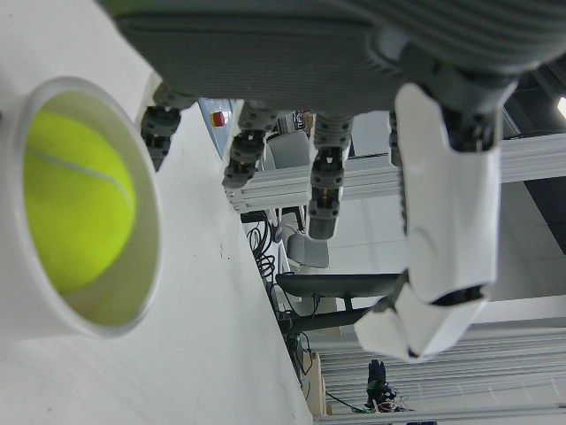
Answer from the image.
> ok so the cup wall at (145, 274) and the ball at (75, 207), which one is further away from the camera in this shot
Farther: the cup wall
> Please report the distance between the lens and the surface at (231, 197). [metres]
Its depth is about 0.667 metres.
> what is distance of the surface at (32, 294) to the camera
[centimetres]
11.7 centimetres or so.
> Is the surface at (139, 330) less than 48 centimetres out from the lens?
Yes
